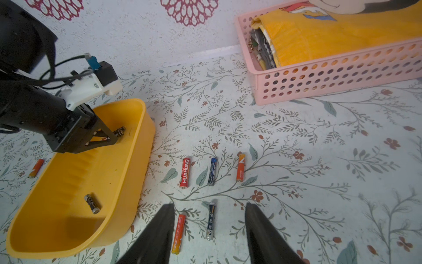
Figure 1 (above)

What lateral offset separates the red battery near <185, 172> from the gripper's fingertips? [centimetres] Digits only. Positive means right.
-4.2

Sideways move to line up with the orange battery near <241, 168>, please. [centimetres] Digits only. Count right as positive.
+5.0

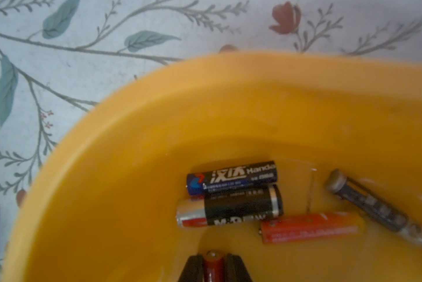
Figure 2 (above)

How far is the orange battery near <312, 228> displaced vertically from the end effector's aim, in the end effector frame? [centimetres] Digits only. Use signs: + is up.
+2.1

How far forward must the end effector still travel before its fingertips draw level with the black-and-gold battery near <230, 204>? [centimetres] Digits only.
0.8

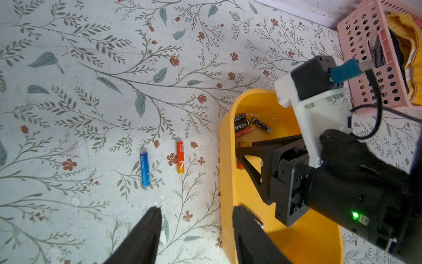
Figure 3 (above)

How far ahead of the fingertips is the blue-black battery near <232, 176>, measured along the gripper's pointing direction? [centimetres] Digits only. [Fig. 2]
1.6

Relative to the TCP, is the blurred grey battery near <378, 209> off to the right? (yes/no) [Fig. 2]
yes

